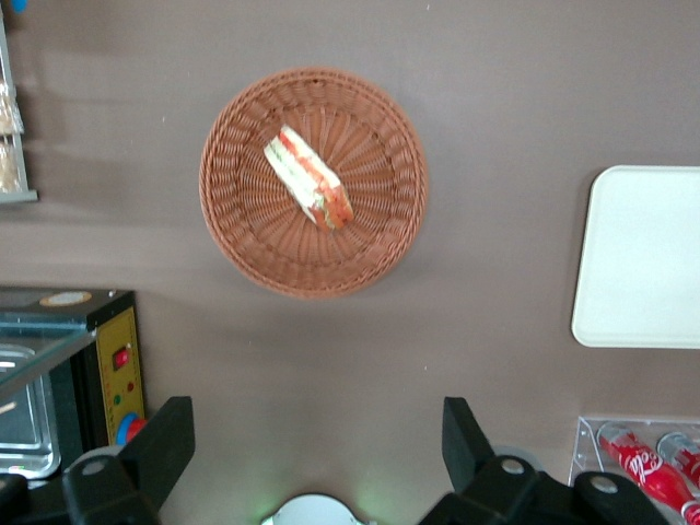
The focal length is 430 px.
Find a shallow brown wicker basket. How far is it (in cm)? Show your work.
Position in the image: (242, 242)
Edges: (313, 68), (313, 298)
Span in pixels = 298 - 68 = 230 px
Physical span ~ 28.9 cm
Distance = focal length * physical span / span in pixels = 430 * 28.9 / 230 = 54.0 cm
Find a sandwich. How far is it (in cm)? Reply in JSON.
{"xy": [308, 181], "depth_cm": 48.4}
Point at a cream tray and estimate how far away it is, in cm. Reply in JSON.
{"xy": [645, 257], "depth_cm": 61.1}
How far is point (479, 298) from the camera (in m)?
0.632
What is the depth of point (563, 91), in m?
0.562
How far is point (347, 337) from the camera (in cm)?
65.2
